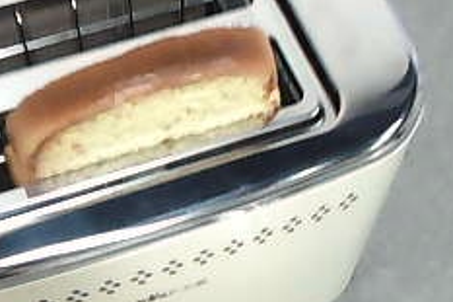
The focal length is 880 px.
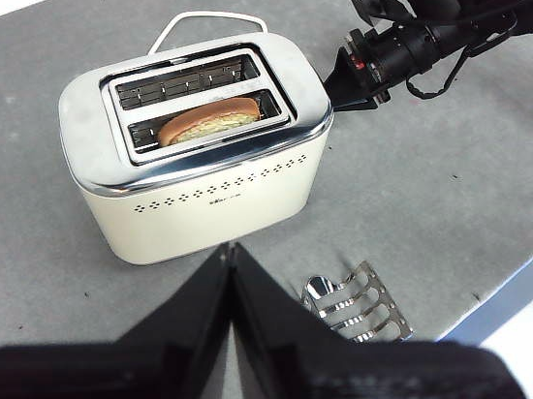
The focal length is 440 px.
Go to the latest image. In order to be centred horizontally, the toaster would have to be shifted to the right.
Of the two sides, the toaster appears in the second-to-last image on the left.
